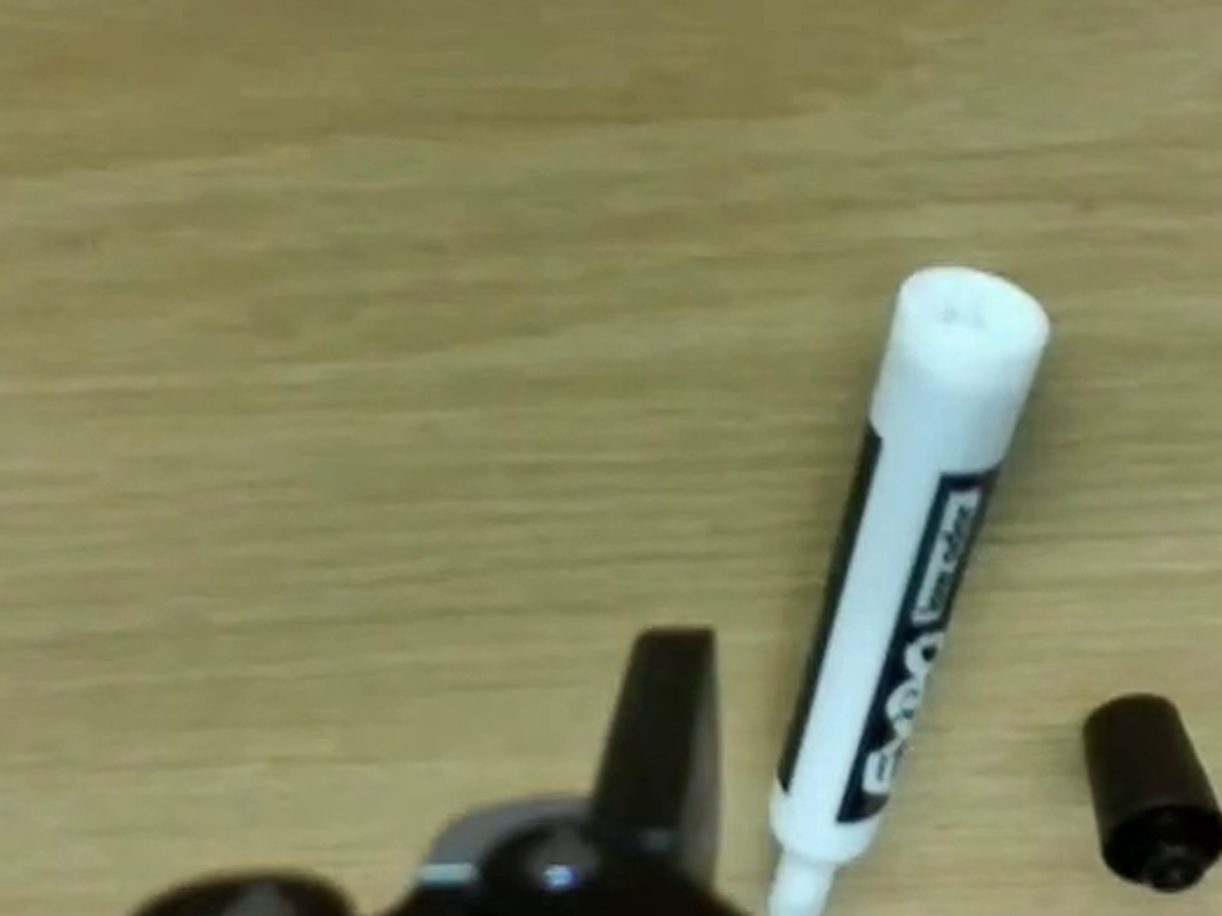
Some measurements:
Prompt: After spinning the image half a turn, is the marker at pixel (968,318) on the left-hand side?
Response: yes

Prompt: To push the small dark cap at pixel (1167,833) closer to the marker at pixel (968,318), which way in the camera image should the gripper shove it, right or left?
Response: left

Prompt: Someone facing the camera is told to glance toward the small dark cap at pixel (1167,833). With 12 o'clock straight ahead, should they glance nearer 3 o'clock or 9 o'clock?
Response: 9 o'clock

